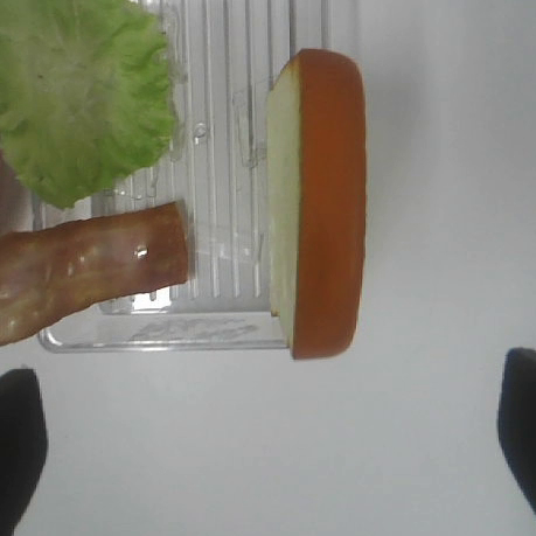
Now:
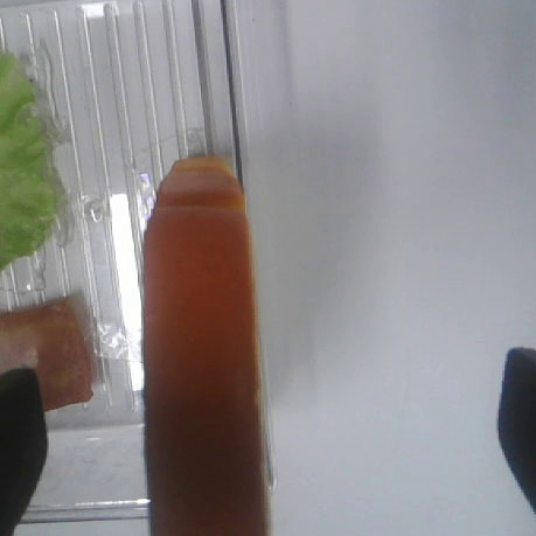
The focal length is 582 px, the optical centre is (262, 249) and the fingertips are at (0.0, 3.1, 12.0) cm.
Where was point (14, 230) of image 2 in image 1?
[139, 146]
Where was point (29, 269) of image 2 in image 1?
[146, 179]
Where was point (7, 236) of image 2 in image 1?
[133, 150]
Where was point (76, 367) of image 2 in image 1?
[177, 256]
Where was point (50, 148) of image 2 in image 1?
[172, 86]
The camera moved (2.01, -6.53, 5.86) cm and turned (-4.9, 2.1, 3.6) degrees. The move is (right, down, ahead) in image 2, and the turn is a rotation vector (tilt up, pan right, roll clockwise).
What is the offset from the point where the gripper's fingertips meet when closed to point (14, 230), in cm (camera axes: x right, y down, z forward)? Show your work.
Match in image 1: (139, 146)
Lens distortion: small
Corrected for the turn = (139, 146) rotated by (4.9, -2.1, -3.6) degrees = (106, 102)
Shift in y = 102 - 230 = -128 px
Pixels from centre = 102 - 249 = -147 px
Depth = (focal length * move down - pixels from centre * move ahead) / shift = (582 * (-6.53) - (-147) * 5.86) / (-128) = (-3800.46 - (-861.42)) / (-128) = -2939.04 / (-128) = 23.0 cm
Right of the camera = (x - centre x) * depth / focal length = (14 - 262) * 23.0 / 582 = -9.8 cm
Down from the camera = (y - centre y) * depth / focal length = (230 - 249) * 23.0 / 582 = -0.8 cm
Offset = (right, down, depth) - fingertips = (-9.8, -0.8, 23.0) - (0.0, 3.1, 12.0) = (-9.8, -3.9, 11.0) cm
Is that point where the fingertips would close? no
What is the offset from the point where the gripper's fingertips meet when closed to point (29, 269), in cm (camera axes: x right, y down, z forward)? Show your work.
Match in image 1: (146, 179)
Lens distortion: small
Corrected for the turn = (146, 179) rotated by (4.9, -2.1, -3.6) degrees = (116, 135)
Shift in y = 135 - 269 = -134 px
Pixels from centre = 135 - 249 = -114 px
Depth = (focal length * move down - pixels from centre * move ahead) / shift = (582 * (-6.53) - (-114) * 5.86) / (-134) = (-3800.46 - (-668.04)) / (-134) = -3132.42 / (-134) = 23.4 cm
Right of the camera = (x - centre x) * depth / focal length = (29 - 262) * 23.4 / 582 = -9.4 cm
Down from the camera = (y - centre y) * depth / focal length = (269 - 249) * 23.4 / 582 = 0.8 cm
Offset = (right, down, depth) - fingertips = (-9.4, 0.8, 23.4) - (0.0, 3.1, 12.0) = (-9.4, -2.3, 11.4) cm
Is that point where the fingertips would close? no
